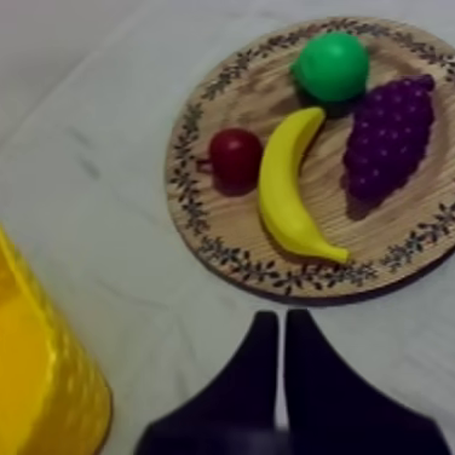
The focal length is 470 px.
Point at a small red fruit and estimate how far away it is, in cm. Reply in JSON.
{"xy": [236, 149], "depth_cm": 40.2}
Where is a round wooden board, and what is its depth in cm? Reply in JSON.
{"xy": [397, 237], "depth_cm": 36.2}
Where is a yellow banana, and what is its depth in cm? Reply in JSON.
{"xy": [289, 223], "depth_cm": 36.1}
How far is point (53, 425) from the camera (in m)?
0.283
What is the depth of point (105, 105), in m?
0.548
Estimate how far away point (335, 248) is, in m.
0.357
